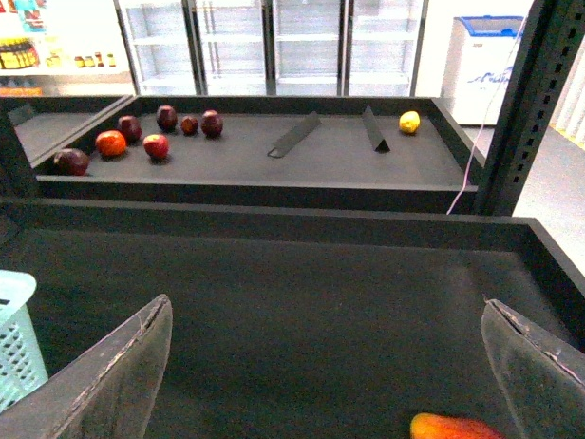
[INFO] point (569, 29) depth from viewpoint: 23.4 in.
[INFO] measured distance point (361, 171) to point (569, 29): 22.8 in.
[INFO] point (510, 181) z distance from camera: 29.3 in.
[INFO] true distance point (510, 181) to point (134, 327): 32.1 in.
[INFO] point (134, 327) depth estimate: 3.4 in.
[INFO] distance camera to point (361, 171): 43.3 in.
